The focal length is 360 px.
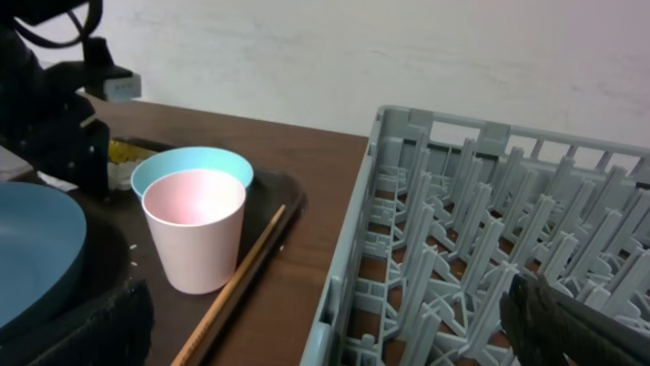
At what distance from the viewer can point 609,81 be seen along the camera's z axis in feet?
1.700

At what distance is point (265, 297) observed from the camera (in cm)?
30.2

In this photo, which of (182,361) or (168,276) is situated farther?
(168,276)

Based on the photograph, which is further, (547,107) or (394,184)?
(547,107)

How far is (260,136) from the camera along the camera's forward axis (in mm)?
576

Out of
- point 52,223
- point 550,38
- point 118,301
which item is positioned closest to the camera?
point 118,301

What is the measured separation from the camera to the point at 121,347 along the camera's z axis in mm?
85

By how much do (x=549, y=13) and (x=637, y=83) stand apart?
16.8cm

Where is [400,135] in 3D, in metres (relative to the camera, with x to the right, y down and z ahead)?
(0.101, -0.063, 0.479)

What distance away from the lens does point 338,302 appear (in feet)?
0.650

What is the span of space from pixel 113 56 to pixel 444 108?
578 mm

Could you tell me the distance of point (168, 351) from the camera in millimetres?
251

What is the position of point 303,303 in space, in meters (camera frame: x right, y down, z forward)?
(-0.018, 0.099, 0.300)

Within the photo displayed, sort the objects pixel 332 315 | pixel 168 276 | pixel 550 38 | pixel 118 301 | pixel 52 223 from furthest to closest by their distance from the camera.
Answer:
pixel 550 38 → pixel 52 223 → pixel 168 276 → pixel 332 315 → pixel 118 301

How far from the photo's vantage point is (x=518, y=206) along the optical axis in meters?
0.380

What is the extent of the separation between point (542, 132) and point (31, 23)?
0.528 metres

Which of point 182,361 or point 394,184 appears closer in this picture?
point 182,361

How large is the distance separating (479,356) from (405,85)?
41.4 cm

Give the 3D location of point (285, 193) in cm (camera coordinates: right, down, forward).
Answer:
(-4.7, 1.2, 42.9)

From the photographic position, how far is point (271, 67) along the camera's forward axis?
0.589 metres

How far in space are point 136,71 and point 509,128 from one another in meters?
0.610

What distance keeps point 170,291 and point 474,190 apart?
0.313 m

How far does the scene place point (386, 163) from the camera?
494 millimetres
